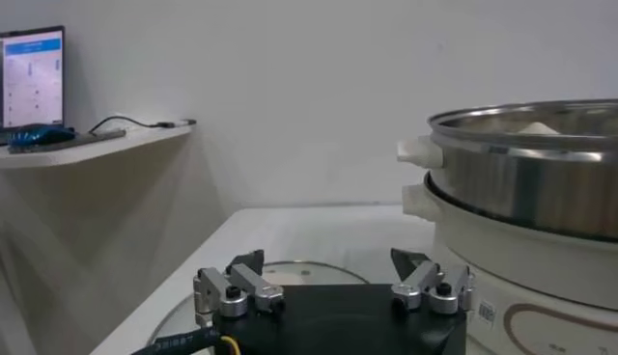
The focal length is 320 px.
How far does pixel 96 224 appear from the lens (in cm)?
85.5

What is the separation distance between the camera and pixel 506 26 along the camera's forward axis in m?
0.583

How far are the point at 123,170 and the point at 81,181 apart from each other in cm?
13.5

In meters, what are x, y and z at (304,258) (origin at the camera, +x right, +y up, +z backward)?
(-0.012, -0.127, -0.521)

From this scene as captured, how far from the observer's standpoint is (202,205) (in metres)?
0.791

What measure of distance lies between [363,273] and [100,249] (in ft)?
2.566

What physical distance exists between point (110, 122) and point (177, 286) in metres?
0.453

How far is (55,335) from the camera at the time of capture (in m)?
1.002

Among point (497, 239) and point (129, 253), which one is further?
point (129, 253)

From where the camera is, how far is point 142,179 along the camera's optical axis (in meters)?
0.797

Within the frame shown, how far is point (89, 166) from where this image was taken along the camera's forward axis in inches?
31.89

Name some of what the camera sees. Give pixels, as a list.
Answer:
- lid (291, 275)

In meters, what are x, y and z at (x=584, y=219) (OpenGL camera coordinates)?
(0.189, -0.027, -0.218)

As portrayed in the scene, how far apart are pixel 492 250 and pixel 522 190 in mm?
65

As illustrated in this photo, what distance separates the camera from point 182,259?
33.15 inches

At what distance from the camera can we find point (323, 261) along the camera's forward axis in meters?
0.502

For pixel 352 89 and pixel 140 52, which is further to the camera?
pixel 140 52

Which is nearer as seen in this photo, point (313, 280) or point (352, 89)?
point (313, 280)
